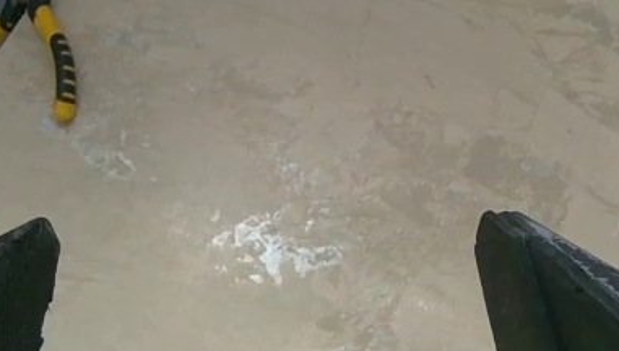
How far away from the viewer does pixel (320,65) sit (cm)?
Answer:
49 cm.
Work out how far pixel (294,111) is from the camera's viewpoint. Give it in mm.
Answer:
470 mm.
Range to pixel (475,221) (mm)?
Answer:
452 mm.
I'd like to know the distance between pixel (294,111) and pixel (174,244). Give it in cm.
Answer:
12 cm.
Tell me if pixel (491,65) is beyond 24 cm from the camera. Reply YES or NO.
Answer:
YES.
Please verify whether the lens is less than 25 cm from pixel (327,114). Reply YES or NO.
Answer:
NO.
